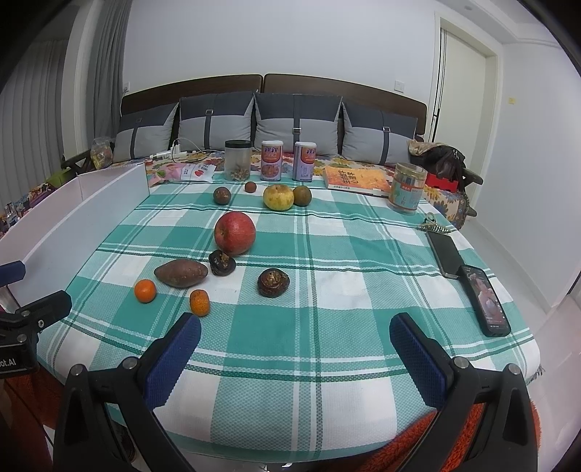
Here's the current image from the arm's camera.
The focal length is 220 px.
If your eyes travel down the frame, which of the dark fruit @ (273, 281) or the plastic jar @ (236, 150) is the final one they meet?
the dark fruit
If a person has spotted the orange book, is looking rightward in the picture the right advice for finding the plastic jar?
no
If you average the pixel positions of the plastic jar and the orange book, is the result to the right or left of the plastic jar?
right
